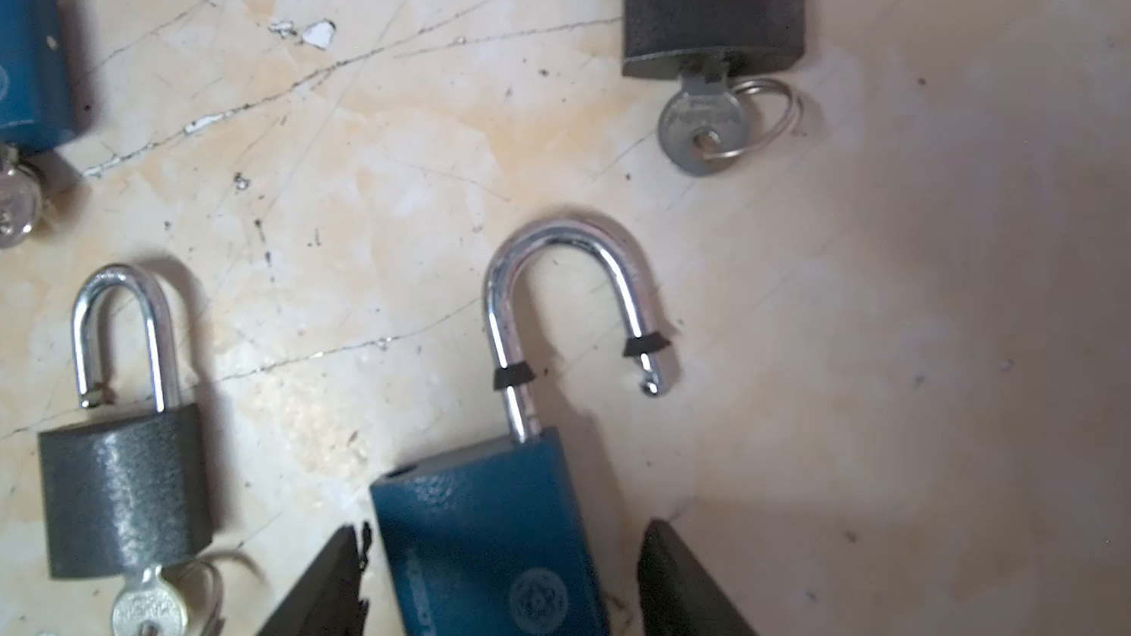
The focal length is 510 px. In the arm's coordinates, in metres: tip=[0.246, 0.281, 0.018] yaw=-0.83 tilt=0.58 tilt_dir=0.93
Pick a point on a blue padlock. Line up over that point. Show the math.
Blue padlock: at (493, 573)
Spot straight below the gripper: (489, 562)
Offset right in the image ≈ 0.001 m
Offset up in the image ≈ 0.001 m
Image right, in the arm's axes = (cos(yaw), sin(yaw)) = (cos(-0.83), sin(-0.83)) = (0.675, -0.738)
Image up, in the arm's axes = (-sin(yaw), cos(yaw)) = (0.738, 0.675)
Move = offset right × image right + offset up × image up = 0.001 × (0.675, -0.738) + 0.001 × (0.738, 0.675) = (0.001, 0.000) m
Goal = tip + move = (0.246, 0.281) + (0.001, 0.000) = (0.247, 0.281) m
Length of the move = √(0.001² + 0.000²) = 0.001 m
Lined up before moving (within 0.02 m)? 0.001 < 0.02, so yes
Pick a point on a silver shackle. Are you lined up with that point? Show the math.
Silver shackle: at (113, 277)
Spot straight below the gripper: (489, 562)
Offset right in the image ≈ -0.082 m
Offset up in the image ≈ 0.052 m
Image right, in the arm's axes = (cos(yaw), sin(yaw)) = (cos(-0.83), sin(-0.83)) = (0.675, -0.738)
Image up, in the arm's axes = (-sin(yaw), cos(yaw)) = (0.738, 0.675)
Move = offset right × image right + offset up × image up = -0.082 × (0.675, -0.738) + 0.052 × (0.738, 0.675) = (-0.017, 0.096) m
Goal = tip + move = (0.246, 0.281) + (-0.017, 0.096) = (0.229, 0.377) m
Length of the move = √((-0.017)² + 0.096²) = 0.097 m
Lined up (within 0.02 m)? 0.097 ≥ 0.02, so no
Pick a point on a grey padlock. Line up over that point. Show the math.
Grey padlock: at (123, 471)
Spot straight below the gripper: (489, 562)
Offset right in the image ≈ -0.074 m
Offset up in the image ≈ 0.014 m
Image right, in the arm's axes = (cos(yaw), sin(yaw)) = (cos(-0.83), sin(-0.83)) = (0.675, -0.738)
Image up, in the arm's axes = (-sin(yaw), cos(yaw)) = (0.738, 0.675)
Move = offset right × image right + offset up × image up = -0.074 × (0.675, -0.738) + 0.014 × (0.738, 0.675) = (-0.040, 0.064) m
Goal = tip + move = (0.246, 0.281) + (-0.040, 0.064) = (0.206, 0.345) m
Length of the move = √((-0.040)² + 0.064²) = 0.075 m
Lined up before moving (within 0.02 m)? 0.075 ≥ 0.02, so no
